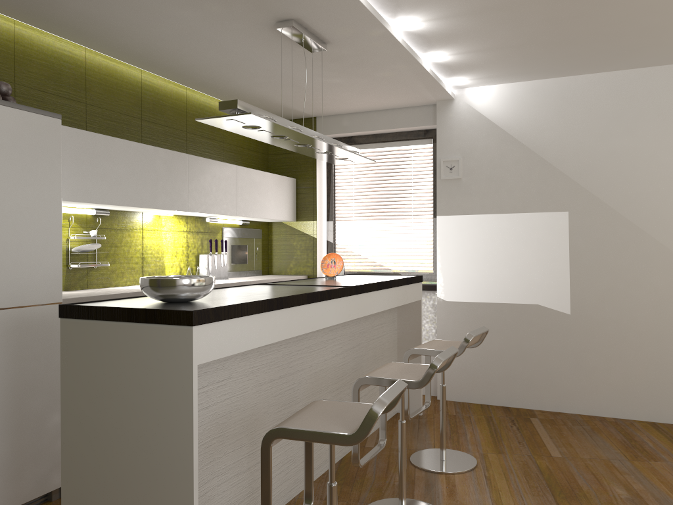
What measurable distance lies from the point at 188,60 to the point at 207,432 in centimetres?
268

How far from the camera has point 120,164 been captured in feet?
12.2

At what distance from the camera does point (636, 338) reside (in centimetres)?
457

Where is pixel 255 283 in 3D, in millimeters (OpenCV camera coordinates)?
(-686, 260, 4966)

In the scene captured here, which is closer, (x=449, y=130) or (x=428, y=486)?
(x=428, y=486)

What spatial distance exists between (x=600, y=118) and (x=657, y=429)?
243 cm

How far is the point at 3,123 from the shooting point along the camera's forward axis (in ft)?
9.36

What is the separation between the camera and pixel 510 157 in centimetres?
495

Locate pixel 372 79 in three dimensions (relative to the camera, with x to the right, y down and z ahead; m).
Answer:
(0.28, -1.34, 4.54)

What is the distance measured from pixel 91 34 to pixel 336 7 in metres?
1.55

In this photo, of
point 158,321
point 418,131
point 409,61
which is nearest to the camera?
point 158,321

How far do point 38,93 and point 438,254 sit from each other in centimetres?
334

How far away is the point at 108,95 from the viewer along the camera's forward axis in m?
4.08

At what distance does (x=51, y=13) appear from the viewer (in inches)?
128

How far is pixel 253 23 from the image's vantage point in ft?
11.1

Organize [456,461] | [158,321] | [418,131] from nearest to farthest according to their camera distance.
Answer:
[158,321]
[456,461]
[418,131]

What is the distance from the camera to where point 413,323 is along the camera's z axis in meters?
4.75

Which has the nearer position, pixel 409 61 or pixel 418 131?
pixel 409 61

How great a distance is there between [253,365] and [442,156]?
10.1 ft

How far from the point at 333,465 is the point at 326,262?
2.32 meters

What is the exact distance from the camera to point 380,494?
320 cm

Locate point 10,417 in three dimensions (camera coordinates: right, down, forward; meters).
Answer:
(-1.61, 0.82, 2.89)

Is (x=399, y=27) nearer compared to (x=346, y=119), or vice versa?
(x=399, y=27)
